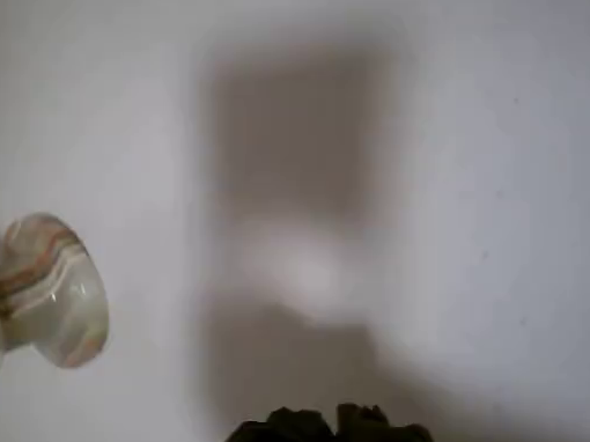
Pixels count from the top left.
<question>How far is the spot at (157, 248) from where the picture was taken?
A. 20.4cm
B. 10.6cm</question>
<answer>B</answer>
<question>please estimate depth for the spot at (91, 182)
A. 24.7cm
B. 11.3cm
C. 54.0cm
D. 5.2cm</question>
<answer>B</answer>
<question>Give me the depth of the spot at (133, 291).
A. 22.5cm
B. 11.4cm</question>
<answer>B</answer>
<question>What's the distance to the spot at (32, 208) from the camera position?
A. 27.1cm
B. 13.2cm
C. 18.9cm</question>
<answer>B</answer>
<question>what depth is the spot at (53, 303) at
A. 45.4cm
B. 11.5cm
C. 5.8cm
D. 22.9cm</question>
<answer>B</answer>
